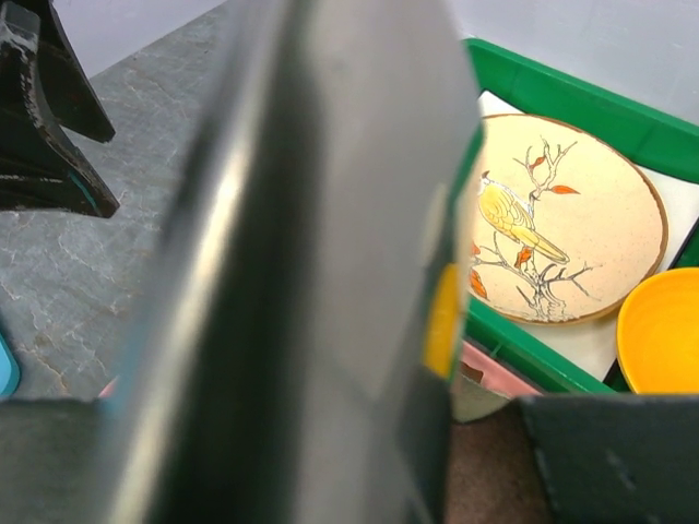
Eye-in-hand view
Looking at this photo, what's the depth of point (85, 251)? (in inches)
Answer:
15.1 in.
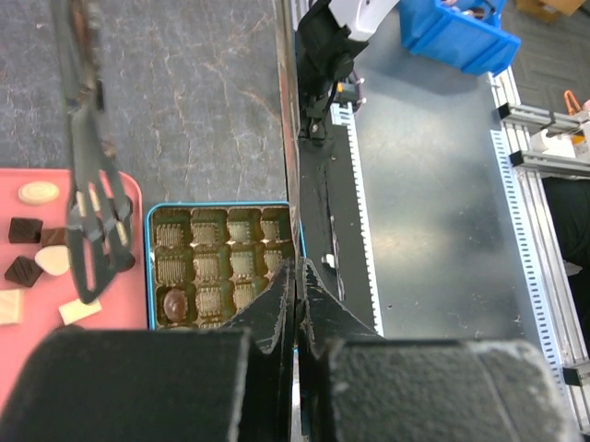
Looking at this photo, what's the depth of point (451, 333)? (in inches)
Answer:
22.7 in.
